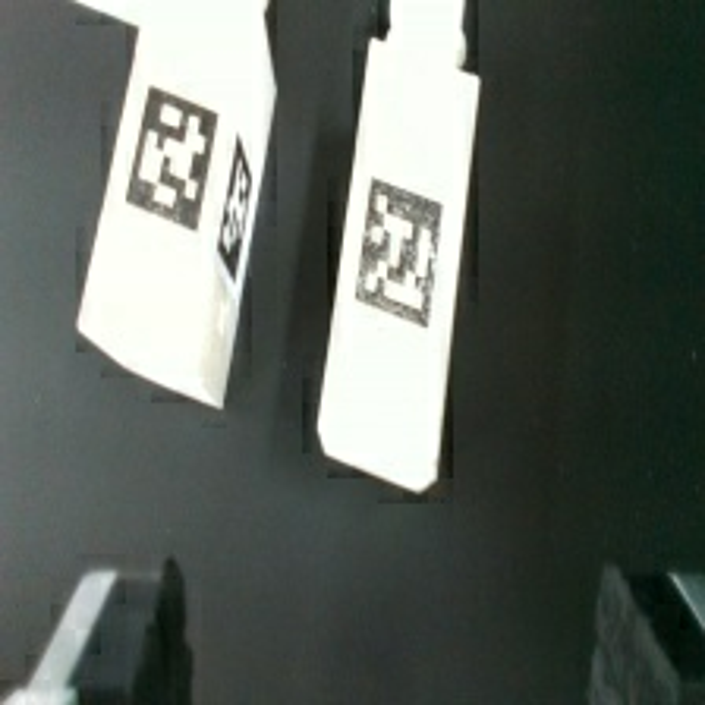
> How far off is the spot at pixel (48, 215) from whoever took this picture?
15.9 centimeters
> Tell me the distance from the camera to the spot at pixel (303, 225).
15.9 centimeters
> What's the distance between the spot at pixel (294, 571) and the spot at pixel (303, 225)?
6.1 centimeters
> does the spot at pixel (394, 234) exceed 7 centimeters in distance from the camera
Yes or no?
yes
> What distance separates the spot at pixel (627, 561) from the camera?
14.7 centimeters
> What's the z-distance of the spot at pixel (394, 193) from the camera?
12.8 centimeters
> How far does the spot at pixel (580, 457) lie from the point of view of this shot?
15.0 centimeters
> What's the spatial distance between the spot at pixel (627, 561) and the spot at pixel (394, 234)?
8.9 centimeters
